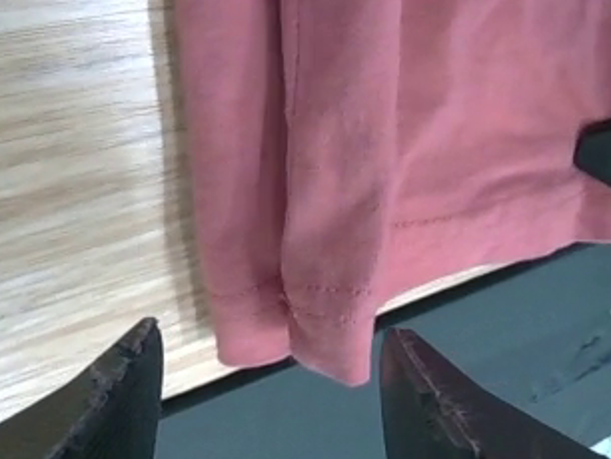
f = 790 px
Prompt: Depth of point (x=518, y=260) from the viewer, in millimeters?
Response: 253 mm

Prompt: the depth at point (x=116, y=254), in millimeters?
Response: 181 mm

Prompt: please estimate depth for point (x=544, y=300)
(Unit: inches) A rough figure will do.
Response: 11 in

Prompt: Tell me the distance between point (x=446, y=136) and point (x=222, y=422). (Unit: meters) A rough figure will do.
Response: 0.10 m

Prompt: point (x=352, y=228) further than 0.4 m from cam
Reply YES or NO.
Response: NO

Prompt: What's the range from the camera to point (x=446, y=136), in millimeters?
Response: 215 mm

